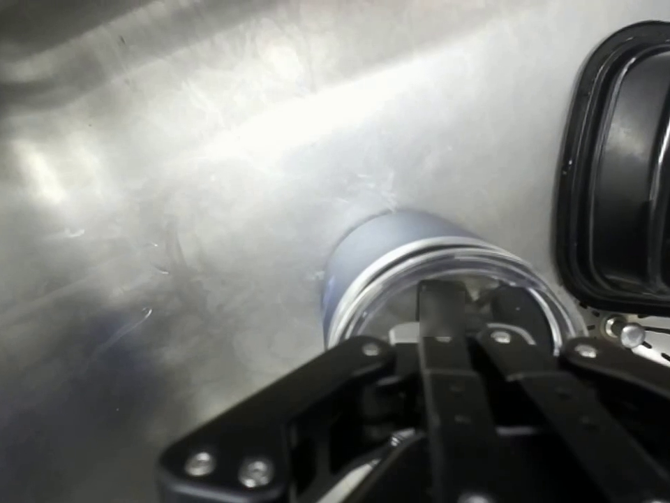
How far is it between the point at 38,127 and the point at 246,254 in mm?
118

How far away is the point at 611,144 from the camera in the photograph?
25.2 cm

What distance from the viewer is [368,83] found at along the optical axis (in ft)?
0.869

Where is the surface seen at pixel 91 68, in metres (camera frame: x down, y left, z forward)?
(-0.090, 0.119, 0.257)

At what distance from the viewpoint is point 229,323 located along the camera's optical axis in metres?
0.289

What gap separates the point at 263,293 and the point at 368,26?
0.495 feet

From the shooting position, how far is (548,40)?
10.35 inches

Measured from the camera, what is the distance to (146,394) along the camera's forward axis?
0.284m

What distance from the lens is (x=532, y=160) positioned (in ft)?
0.904

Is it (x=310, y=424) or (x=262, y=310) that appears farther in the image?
(x=262, y=310)

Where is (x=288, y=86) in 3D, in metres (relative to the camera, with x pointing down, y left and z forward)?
(-0.085, 0.024, 0.264)

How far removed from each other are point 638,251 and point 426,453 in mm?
202

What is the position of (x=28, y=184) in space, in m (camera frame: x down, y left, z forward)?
(-0.033, 0.151, 0.260)

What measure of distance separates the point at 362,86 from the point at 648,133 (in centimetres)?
13.8

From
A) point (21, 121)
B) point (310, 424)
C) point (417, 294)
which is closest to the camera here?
point (310, 424)

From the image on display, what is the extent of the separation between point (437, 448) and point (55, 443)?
0.639 feet

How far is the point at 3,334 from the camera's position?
0.214m

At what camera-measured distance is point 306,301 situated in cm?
28.8

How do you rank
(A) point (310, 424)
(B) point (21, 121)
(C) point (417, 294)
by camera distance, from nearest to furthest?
(A) point (310, 424)
(C) point (417, 294)
(B) point (21, 121)

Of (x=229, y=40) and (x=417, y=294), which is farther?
(x=229, y=40)

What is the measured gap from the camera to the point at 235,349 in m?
0.293

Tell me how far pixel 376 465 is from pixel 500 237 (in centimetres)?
21.8

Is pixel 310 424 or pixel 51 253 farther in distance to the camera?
pixel 51 253
